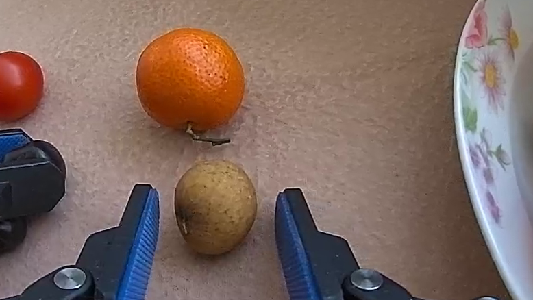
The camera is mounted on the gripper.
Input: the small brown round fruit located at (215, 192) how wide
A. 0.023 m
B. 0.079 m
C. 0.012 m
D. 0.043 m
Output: A
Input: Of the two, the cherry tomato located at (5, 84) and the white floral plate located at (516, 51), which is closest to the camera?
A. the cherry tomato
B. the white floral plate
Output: B
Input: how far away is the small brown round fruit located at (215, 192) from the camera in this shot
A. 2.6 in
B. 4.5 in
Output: B
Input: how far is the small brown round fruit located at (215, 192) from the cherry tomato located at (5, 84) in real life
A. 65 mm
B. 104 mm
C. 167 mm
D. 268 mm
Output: B
